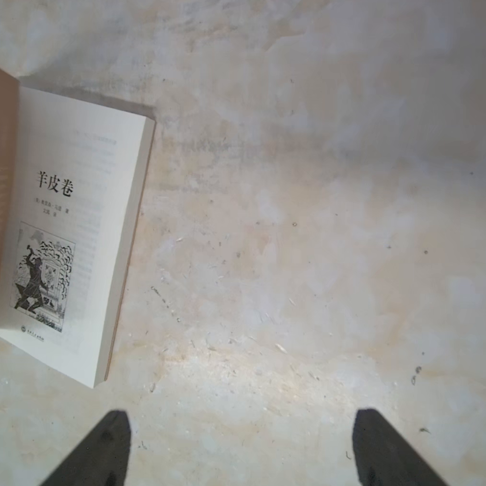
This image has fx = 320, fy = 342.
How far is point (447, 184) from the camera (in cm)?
19.2
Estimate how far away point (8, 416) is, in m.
0.315
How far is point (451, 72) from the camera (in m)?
0.188
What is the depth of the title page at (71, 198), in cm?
26.1
